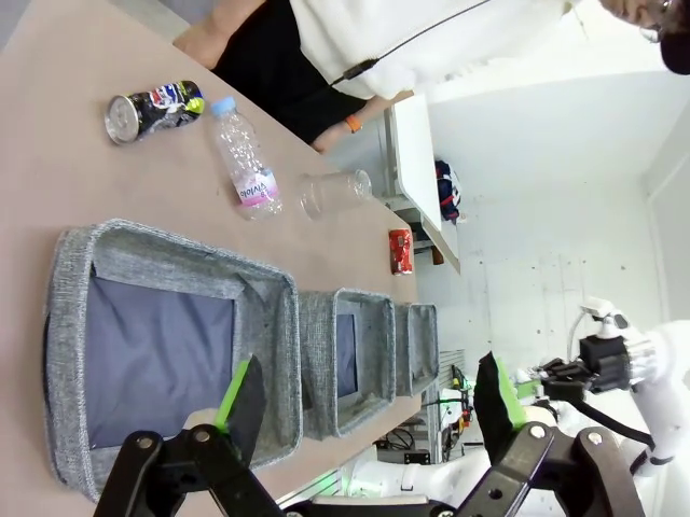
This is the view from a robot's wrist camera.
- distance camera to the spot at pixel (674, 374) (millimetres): 436
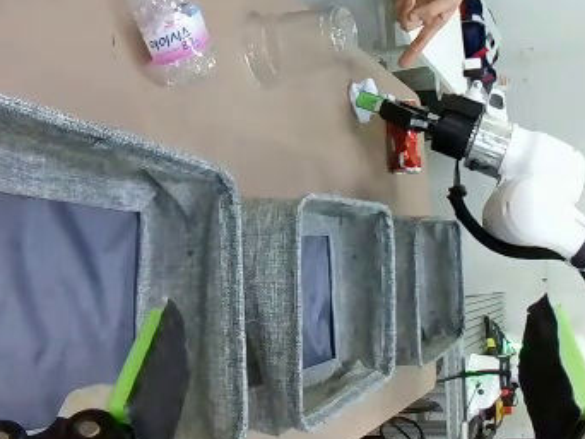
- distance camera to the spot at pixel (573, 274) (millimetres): 3316
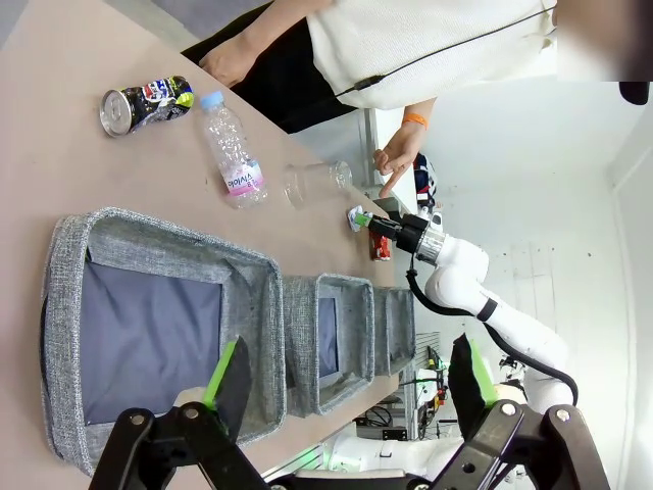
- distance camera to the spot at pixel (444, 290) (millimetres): 804
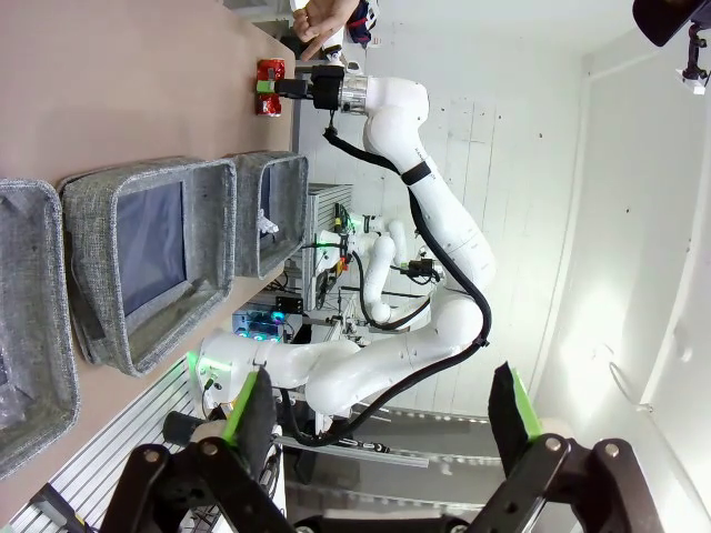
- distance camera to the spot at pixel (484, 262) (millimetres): 720
